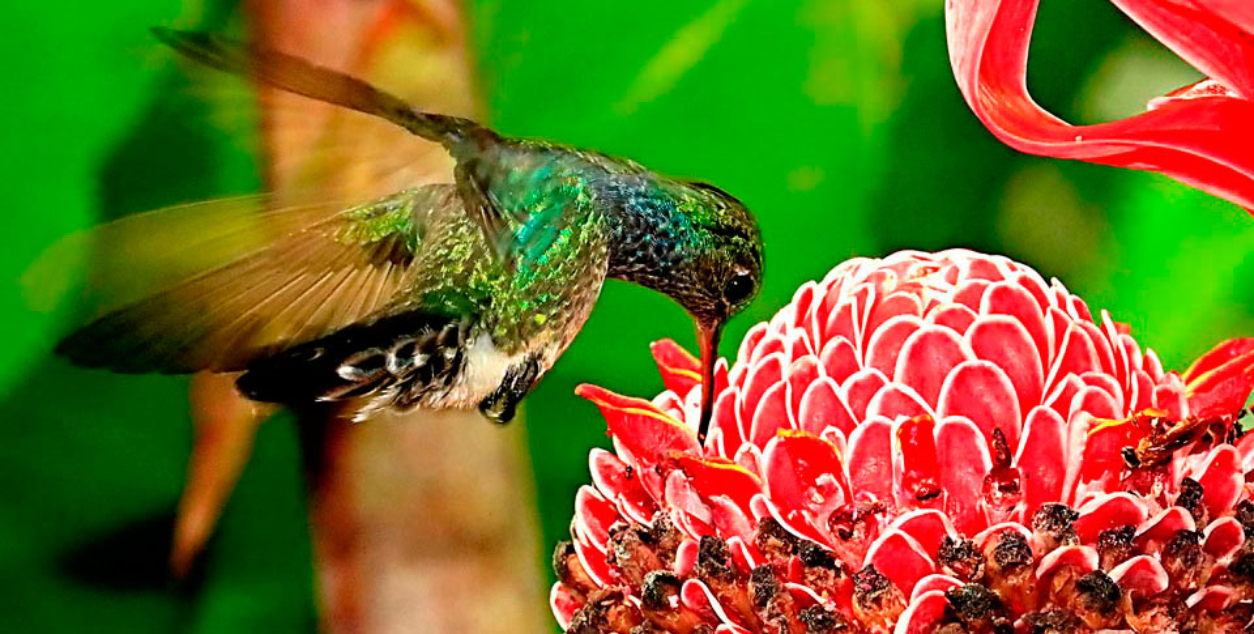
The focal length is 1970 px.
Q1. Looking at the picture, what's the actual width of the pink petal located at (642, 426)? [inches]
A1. 0.4 inches.

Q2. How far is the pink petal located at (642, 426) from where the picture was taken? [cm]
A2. 37.9 centimeters.

